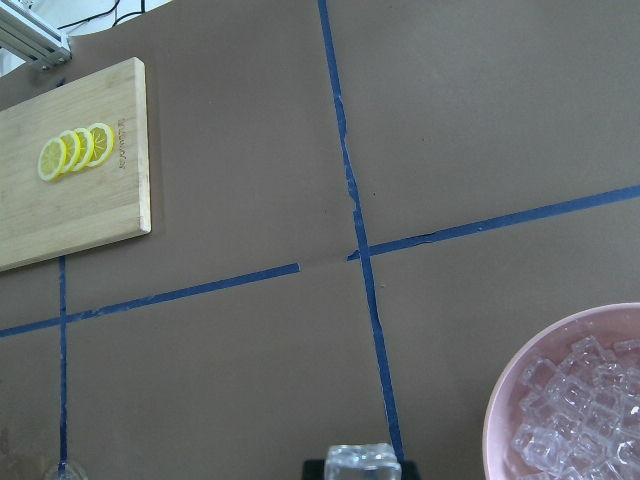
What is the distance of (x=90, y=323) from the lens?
56.8 cm

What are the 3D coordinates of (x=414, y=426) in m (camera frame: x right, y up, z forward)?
(0.085, -0.171, 0.421)

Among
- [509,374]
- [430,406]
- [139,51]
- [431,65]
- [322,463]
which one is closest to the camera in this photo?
[322,463]

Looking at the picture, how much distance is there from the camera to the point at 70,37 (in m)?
0.685

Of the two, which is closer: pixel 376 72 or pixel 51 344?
pixel 376 72

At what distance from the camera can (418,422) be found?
1.382 ft

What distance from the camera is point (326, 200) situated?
497 mm

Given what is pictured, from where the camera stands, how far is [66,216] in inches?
23.41

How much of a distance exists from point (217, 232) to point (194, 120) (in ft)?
0.502

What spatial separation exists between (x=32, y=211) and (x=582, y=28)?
68.1cm

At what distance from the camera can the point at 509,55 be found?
46.2 centimetres

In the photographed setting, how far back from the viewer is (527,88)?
17.68 inches

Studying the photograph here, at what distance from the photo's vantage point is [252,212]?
0.524 meters

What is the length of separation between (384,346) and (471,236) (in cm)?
13.4

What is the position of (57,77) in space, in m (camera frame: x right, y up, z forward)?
(-0.386, 0.236, 0.675)

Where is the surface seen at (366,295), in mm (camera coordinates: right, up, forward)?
(45, -57, 462)

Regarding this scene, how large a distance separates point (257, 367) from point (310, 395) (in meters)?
0.065

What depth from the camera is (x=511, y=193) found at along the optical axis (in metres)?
0.435

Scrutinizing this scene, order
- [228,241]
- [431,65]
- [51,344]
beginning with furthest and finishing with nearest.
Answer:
1. [51,344]
2. [228,241]
3. [431,65]

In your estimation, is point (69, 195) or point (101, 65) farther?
point (101, 65)

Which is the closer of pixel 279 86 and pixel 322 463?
pixel 322 463

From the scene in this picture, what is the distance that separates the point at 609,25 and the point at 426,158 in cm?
20.8

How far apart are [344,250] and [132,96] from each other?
355 millimetres
